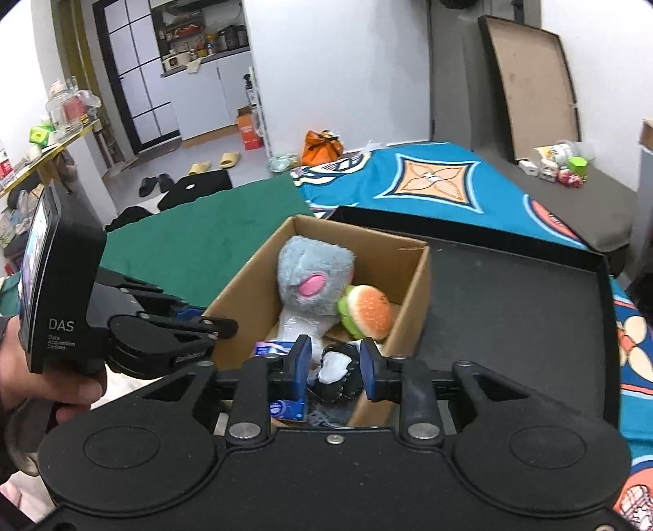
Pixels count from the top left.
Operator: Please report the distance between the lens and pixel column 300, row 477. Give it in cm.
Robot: ~4.4 cm
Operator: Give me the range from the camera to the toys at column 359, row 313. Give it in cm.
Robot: ~27.5 cm
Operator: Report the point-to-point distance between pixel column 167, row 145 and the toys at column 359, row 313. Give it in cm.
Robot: ~308.6 cm
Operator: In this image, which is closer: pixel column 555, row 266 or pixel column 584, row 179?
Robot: Pixel column 555, row 266
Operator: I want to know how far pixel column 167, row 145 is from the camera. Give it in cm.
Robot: ~252.4 cm
